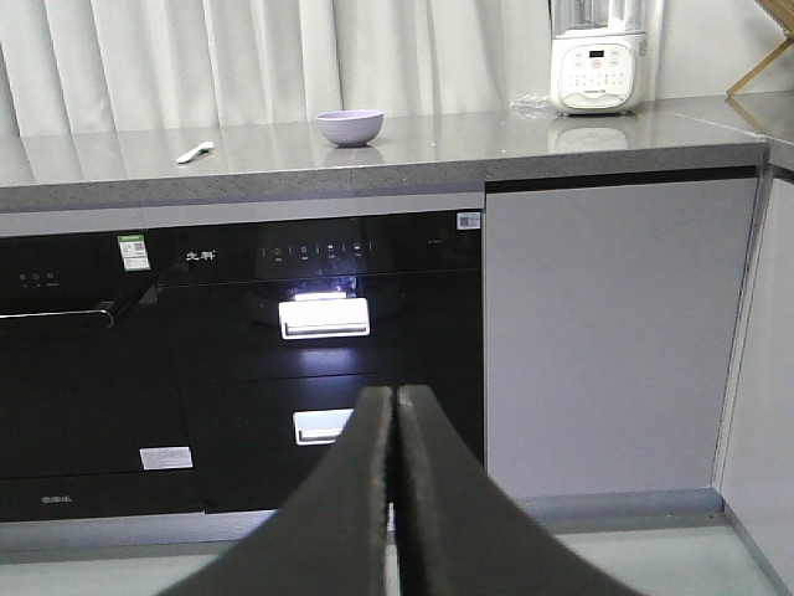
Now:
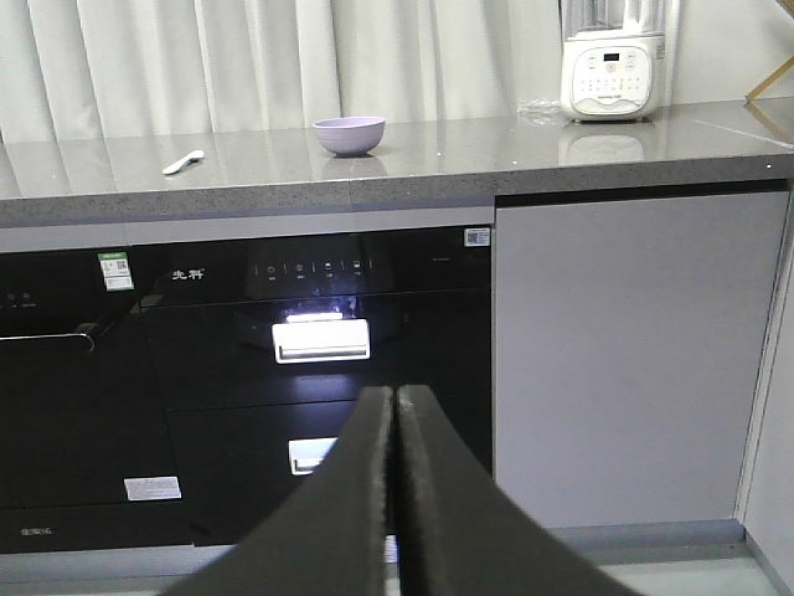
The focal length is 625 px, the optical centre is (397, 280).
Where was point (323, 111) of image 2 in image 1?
[324, 106]
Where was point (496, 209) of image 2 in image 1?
[486, 194]
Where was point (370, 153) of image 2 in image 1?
[369, 144]
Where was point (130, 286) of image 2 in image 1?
[147, 266]
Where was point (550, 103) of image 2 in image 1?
[540, 98]
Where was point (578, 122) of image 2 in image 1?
[566, 115]
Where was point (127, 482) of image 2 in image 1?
[142, 452]
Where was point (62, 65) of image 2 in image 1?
[77, 62]
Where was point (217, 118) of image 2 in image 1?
[224, 113]
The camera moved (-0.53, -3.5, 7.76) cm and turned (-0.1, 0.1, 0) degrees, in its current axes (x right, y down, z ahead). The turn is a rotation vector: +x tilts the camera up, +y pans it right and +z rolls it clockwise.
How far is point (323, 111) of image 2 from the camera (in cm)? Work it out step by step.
In image 1: (324, 106)
Lens distortion: small
Corrected for the turn = (324, 106) rotated by (0.1, -0.1, 0) degrees = (323, 105)
Shift in y = 105 − 111 = -6 px, too small to triangulate
Estimated depth ≈ 153.3 cm
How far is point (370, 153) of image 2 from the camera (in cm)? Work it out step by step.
In image 1: (369, 144)
Lens distortion: small
Corrected for the turn = (369, 144) rotated by (0.1, -0.1, 0) degrees = (368, 143)
Shift in y = 143 − 153 = -10 px
Pixels from centre = 143 − 280 = -137 px
Depth = (focal length × move down − pixels from centre × move ahead) ÷ shift = (625 × (-3.5) − (-137) × 7.76) ÷ (-10) = (-2187.5 − (-1063.12)) ÷ (-10) = -1124.38 ÷ (-10) = 112.4 cm
